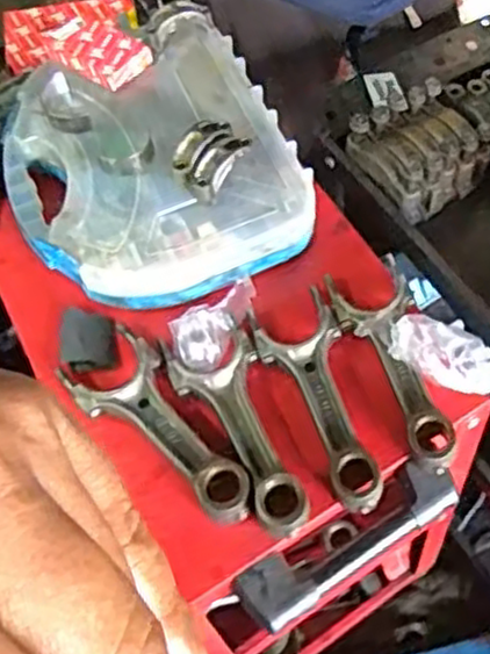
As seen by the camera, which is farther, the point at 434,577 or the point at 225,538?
the point at 434,577

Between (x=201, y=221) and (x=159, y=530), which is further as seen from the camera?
(x=201, y=221)

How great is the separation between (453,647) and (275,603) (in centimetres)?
67.8

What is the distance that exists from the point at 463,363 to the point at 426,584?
73.4 cm

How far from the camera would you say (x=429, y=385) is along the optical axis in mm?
734

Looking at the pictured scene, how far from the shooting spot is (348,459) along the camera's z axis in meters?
0.687

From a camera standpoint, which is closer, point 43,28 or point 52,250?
point 52,250

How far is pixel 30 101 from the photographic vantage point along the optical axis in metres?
0.858

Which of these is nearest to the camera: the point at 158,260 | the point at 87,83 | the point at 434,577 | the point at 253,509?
the point at 253,509

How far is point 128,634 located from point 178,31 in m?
0.820

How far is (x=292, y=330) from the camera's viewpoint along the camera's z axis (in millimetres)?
808

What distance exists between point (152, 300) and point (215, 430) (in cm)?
13.9

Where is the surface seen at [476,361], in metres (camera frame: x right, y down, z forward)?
(0.203, 0.031, 0.695)

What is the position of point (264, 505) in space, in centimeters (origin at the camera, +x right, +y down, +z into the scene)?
(1.8, 14.0, 68.5)

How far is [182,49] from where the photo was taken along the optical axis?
2.893 ft

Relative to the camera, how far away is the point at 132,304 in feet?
2.623

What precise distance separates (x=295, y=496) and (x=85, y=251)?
0.299m

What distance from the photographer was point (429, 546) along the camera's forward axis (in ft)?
3.705

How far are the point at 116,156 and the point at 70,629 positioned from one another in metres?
0.718

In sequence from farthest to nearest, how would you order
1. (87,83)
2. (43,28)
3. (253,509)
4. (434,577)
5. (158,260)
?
1. (434,577)
2. (43,28)
3. (87,83)
4. (158,260)
5. (253,509)

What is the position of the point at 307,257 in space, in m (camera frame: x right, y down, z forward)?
(0.064, -0.072, 0.819)

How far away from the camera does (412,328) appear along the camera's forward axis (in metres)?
0.703

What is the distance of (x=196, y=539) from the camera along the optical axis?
0.702 metres
